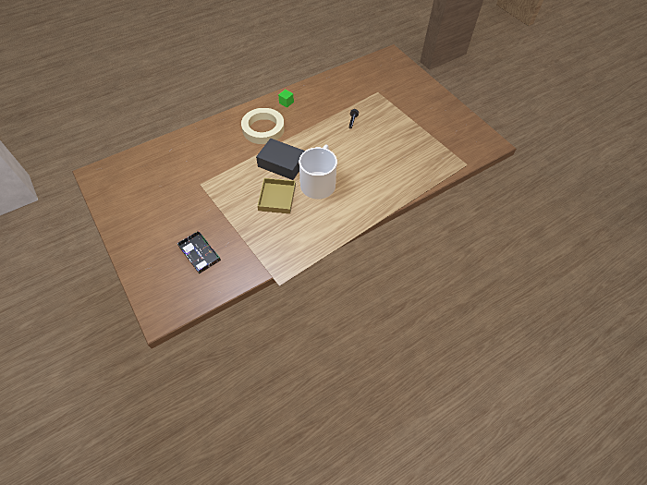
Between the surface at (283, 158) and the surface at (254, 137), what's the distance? around 4.8 inches
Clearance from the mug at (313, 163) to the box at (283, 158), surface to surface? around 0.7 inches
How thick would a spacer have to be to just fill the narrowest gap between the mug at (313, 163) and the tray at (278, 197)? around 0.4 inches
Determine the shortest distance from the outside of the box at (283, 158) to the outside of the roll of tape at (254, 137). around 0.9 inches
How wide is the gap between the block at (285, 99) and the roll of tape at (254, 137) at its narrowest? around 1.9 inches
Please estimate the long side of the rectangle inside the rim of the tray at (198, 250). around 3.4 inches
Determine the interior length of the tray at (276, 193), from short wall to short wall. around 3.2 inches
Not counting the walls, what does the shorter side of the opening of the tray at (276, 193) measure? around 2.9 inches
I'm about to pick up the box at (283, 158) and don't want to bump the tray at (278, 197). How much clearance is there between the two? around 0.6 inches
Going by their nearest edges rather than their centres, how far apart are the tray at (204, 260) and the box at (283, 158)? around 9.2 inches
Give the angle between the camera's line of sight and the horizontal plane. around 57 deg
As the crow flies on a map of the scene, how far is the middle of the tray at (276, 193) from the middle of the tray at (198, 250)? around 8.9 inches
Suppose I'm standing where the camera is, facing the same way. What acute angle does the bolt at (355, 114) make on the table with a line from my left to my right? around 77 deg
